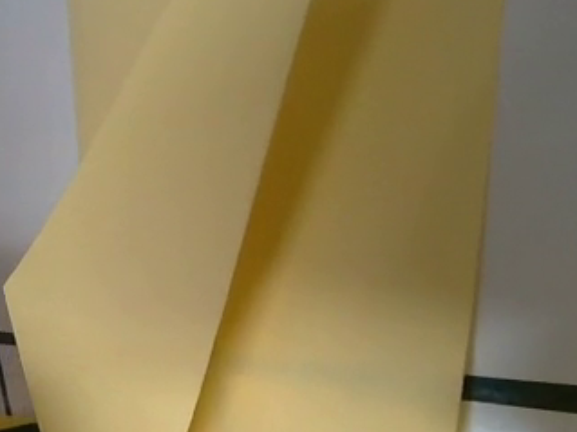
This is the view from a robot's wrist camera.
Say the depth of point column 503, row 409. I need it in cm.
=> Point column 503, row 409 sits 10.5 centimetres from the camera.
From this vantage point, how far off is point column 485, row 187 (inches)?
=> Relative to the camera, point column 485, row 187 sits at a depth of 4.0 inches.
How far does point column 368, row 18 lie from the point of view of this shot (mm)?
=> Seen from the camera, point column 368, row 18 lies at a depth of 109 millimetres.
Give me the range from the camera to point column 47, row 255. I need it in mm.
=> The distance between the lens and point column 47, row 255 is 135 millimetres.
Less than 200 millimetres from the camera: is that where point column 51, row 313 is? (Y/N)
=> Y.
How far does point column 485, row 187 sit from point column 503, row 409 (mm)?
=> The 3D distance between point column 503, row 409 and point column 485, row 187 comes to 32 millimetres.
